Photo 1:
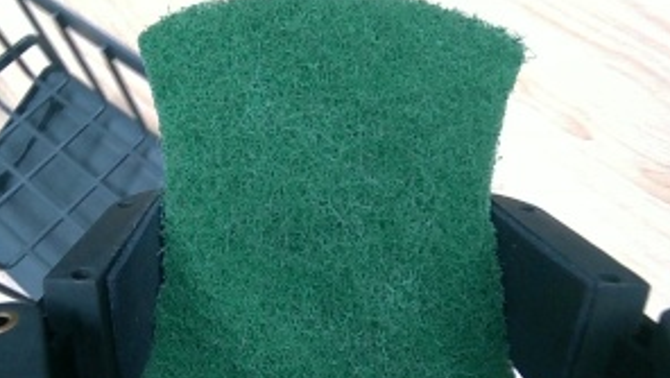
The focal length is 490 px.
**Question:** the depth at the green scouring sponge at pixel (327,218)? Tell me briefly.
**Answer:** That's 3.0 in.

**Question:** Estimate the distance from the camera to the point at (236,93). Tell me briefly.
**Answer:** About 3.1 in from the camera.

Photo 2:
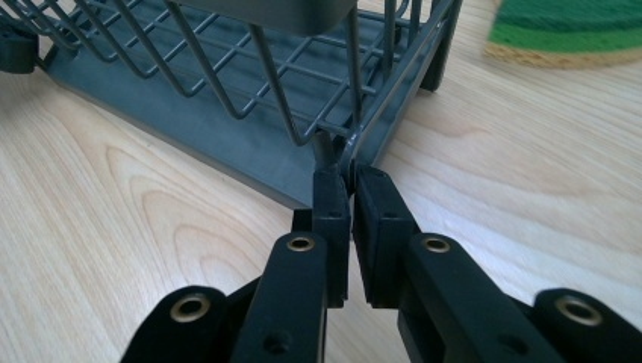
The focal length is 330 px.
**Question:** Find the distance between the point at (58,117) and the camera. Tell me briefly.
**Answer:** Roughly 8.0 in.

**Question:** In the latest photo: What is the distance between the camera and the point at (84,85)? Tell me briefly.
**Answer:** Around 7.4 in.

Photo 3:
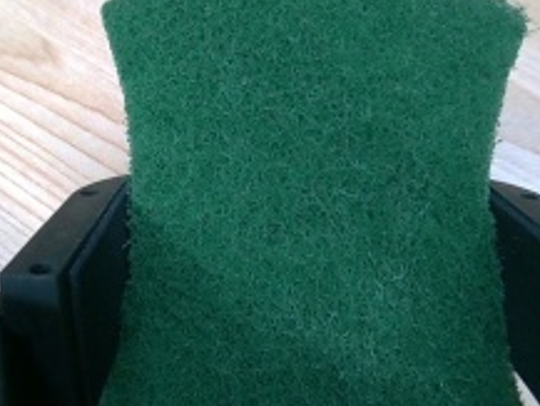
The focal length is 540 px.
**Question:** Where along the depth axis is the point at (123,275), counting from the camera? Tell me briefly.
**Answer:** Estimated at 3.2 in.

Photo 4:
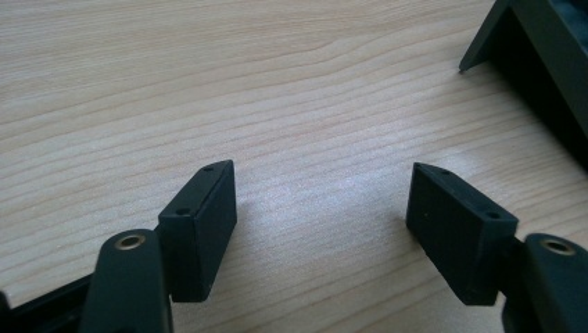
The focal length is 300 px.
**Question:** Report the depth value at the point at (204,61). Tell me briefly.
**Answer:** Maybe 5.8 in.

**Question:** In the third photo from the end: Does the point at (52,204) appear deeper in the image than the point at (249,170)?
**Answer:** yes

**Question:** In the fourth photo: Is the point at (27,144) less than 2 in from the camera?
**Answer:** no

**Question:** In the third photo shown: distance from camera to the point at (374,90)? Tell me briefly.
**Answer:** The camera is 3.1 in from the point at (374,90).

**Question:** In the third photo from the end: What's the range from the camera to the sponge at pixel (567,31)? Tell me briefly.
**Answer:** It's roughly 5.9 in from the lens.

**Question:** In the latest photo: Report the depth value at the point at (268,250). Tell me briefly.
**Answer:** Estimated at 4.1 in.

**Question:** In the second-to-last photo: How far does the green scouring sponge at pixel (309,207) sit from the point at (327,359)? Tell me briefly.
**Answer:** Approximately 0.8 in.

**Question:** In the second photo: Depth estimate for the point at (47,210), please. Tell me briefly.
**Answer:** I'd say 6.6 in.

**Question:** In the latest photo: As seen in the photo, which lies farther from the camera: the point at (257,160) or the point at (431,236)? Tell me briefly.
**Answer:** It would be the point at (257,160).

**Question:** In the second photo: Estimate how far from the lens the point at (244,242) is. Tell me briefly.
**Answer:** About 5.6 in.

